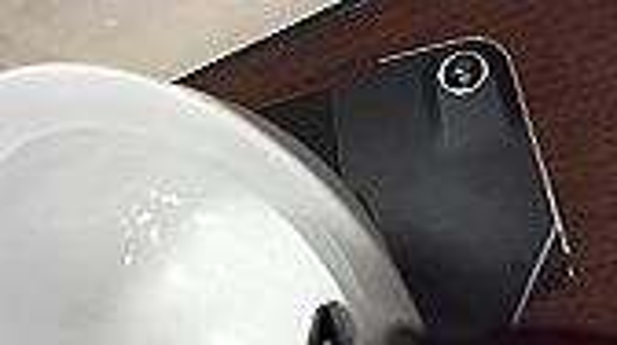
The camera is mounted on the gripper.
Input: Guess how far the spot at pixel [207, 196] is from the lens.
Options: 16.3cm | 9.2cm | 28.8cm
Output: 16.3cm
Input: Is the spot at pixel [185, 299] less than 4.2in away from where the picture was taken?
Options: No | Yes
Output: No
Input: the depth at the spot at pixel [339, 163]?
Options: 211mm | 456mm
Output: 456mm
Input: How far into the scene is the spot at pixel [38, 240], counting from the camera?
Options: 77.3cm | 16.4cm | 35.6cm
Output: 16.4cm
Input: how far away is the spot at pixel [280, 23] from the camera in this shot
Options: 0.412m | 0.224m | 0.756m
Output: 0.756m
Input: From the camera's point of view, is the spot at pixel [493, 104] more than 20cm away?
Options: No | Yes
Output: Yes
